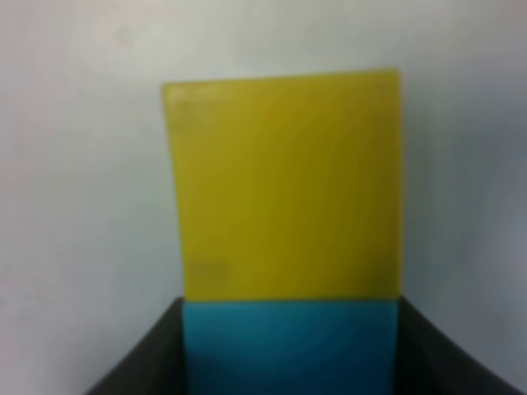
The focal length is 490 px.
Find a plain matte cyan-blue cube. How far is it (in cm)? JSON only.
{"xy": [290, 341], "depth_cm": 10.5}
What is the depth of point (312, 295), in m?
0.103
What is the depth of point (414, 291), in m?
0.133
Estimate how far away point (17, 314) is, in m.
0.133
